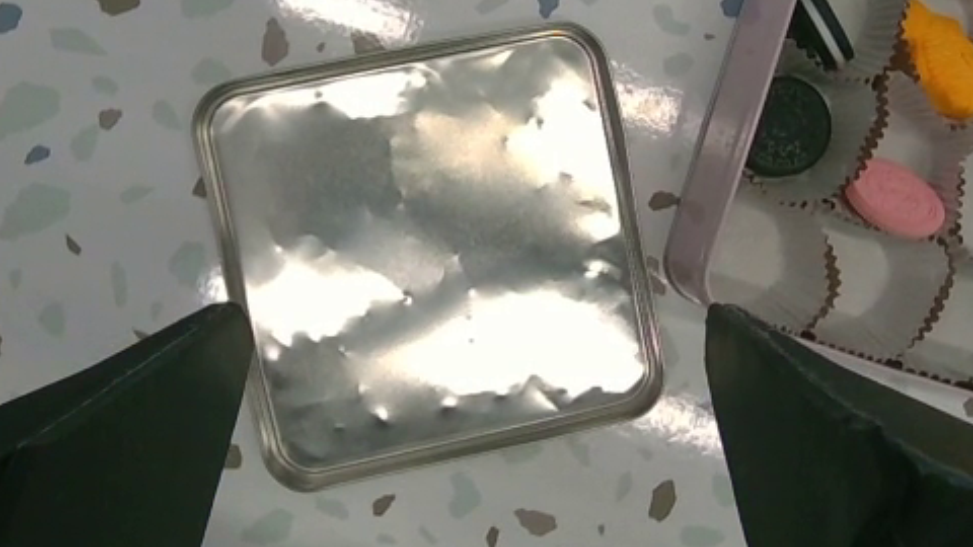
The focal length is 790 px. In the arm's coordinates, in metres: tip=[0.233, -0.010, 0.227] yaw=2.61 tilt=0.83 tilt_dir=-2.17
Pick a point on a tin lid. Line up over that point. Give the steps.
Tin lid: at (426, 207)
Spot straight below the gripper: (458, 234)
Gap right in the picture ≈ -0.015 m
Gap up in the picture ≈ 0.011 m
Picture right, in the arm's axes = (cos(yaw), sin(yaw)) = (cos(2.61), sin(2.61)) = (-0.862, 0.507)
Picture up, in the arm's axes = (-sin(yaw), cos(yaw)) = (-0.507, -0.862)
Move = gap right × picture right + gap up × picture up = -0.015 × (-0.862, 0.507) + 0.011 × (-0.507, -0.862) = (0.007, -0.017) m
Target = tip + move = (0.233, -0.010) + (0.007, -0.017) = (0.240, -0.027) m
Length of the move = √(0.007² + (-0.017)²) = 0.018 m
Already lined up (within 0.02 m)? 0.018 < 0.02, so yes
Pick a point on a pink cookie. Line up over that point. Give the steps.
Pink cookie: at (894, 201)
Spot straight below the gripper: (458, 234)
Gap right in the picture ≈ 0.190 m
Gap up in the picture ≈ 0.016 m
Picture right, in the arm's axes = (cos(yaw), sin(yaw)) = (cos(2.61), sin(2.61)) = (-0.862, 0.507)
Picture up, in the arm's axes = (-sin(yaw), cos(yaw)) = (-0.507, -0.862)
Move = gap right × picture right + gap up × picture up = 0.190 × (-0.862, 0.507) + 0.016 × (-0.507, -0.862) = (-0.172, 0.083) m
Target = tip + move = (0.233, -0.010) + (-0.172, 0.083) = (0.061, 0.073) m
Length of the move = √((-0.172)² + 0.083²) = 0.191 m
Already lined up (within 0.02 m)? 0.191 ≥ 0.02, so no
